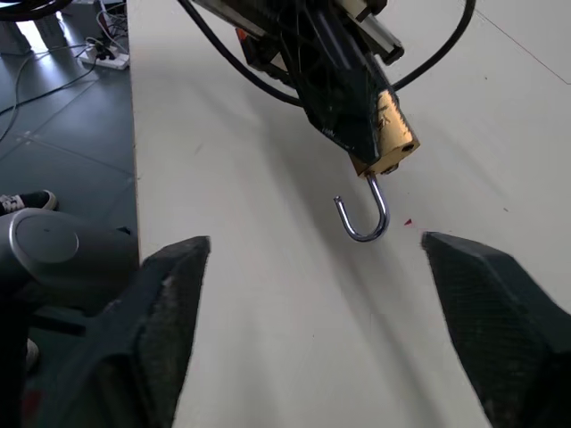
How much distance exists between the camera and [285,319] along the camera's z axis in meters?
0.186

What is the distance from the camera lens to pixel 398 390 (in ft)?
0.550

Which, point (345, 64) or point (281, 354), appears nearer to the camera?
point (345, 64)

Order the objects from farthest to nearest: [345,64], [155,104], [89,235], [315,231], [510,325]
[89,235] → [155,104] → [315,231] → [345,64] → [510,325]

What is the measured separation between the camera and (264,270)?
20.3cm

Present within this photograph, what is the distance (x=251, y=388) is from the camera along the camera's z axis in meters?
0.165

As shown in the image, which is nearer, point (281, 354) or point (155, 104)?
point (281, 354)

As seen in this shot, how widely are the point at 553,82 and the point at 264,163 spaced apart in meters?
0.265

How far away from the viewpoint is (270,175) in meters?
0.245

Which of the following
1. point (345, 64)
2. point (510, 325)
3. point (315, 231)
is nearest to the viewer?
point (510, 325)

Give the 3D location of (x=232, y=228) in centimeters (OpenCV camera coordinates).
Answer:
(-3.1, 0.9, 22.0)

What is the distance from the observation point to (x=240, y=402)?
0.161 m

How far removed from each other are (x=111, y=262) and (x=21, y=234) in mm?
94

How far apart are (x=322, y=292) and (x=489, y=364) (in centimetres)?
12.7

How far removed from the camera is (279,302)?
0.629 ft

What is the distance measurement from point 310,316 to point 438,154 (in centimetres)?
15.1

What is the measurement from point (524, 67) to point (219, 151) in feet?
0.921

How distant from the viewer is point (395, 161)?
14.7cm

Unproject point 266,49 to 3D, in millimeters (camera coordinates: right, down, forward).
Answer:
(-8, -84, 178)

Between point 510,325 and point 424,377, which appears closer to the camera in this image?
point 510,325

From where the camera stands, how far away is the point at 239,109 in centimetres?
28.3

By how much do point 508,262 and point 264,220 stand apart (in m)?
0.161

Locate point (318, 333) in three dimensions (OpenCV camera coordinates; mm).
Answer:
(20, 62, 183)
